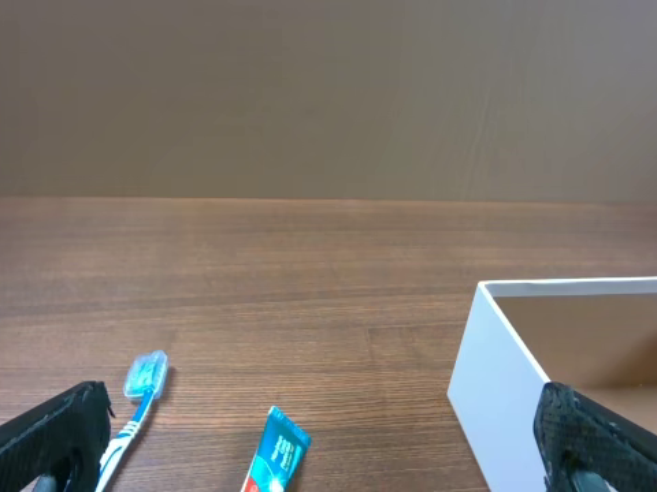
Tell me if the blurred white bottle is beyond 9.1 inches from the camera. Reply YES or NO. blurred white bottle not found
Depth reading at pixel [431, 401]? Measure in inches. 12.6
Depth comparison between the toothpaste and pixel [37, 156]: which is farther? pixel [37, 156]
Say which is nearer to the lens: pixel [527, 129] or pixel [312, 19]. pixel [312, 19]
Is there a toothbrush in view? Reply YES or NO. YES
